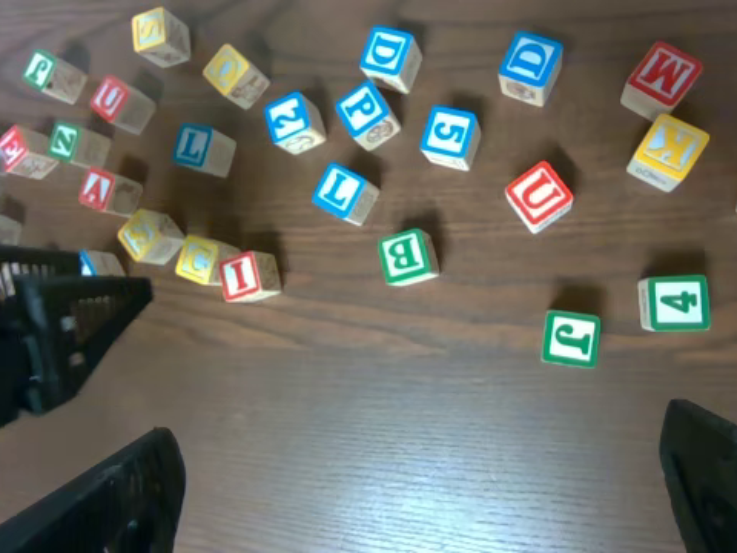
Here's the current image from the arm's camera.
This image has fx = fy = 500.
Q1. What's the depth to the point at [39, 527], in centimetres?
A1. 6.6 centimetres

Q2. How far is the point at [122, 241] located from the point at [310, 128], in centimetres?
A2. 17.5 centimetres

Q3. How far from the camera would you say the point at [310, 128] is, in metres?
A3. 0.346 metres

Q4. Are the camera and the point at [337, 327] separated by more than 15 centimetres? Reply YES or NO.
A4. YES

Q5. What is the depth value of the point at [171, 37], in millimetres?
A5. 398 millimetres

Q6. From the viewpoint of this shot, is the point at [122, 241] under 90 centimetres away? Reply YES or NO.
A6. YES

